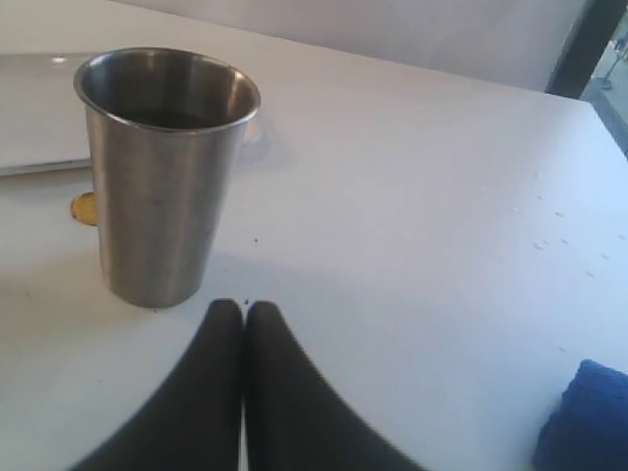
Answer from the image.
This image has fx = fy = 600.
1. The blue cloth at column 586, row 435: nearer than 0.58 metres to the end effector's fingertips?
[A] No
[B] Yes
[B] Yes
